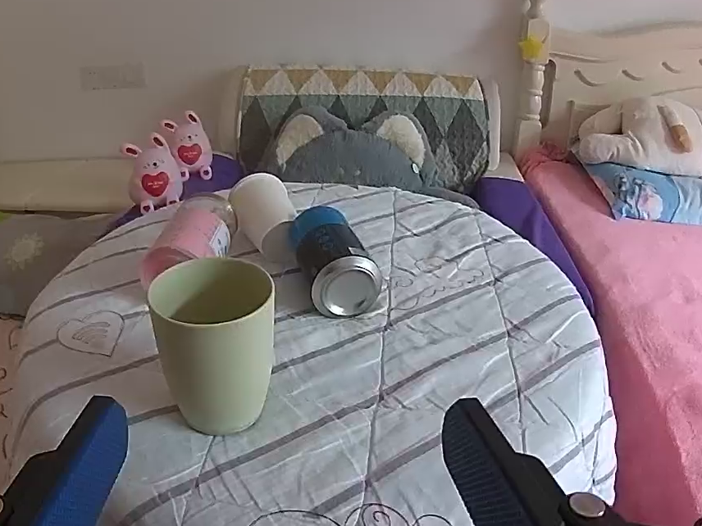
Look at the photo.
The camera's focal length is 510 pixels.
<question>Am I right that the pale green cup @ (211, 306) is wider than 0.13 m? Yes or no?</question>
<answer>no</answer>
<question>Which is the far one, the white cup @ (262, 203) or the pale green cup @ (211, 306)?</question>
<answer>the white cup</answer>
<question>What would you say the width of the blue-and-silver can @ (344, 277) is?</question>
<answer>0.056 m</answer>
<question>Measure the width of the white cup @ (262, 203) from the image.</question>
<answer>0.061 m</answer>
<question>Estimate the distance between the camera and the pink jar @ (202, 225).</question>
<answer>0.483 m</answer>
